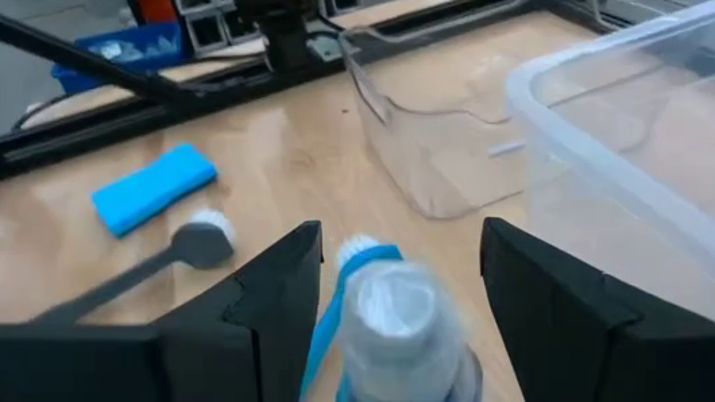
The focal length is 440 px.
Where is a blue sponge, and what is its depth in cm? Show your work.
Position in the image: (139, 194)
Endpoints: (101, 218), (201, 155)
Apparent size = sqrt((201 - 101)^2 + (218 - 155)^2) = 118 px
Real size: about 10.3 cm
Distance from the camera = focal length * real size / apparent size = 440 * 10.3 / 118 = 38.4 cm
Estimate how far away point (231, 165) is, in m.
0.437
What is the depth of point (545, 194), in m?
0.228
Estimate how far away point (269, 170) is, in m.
0.422
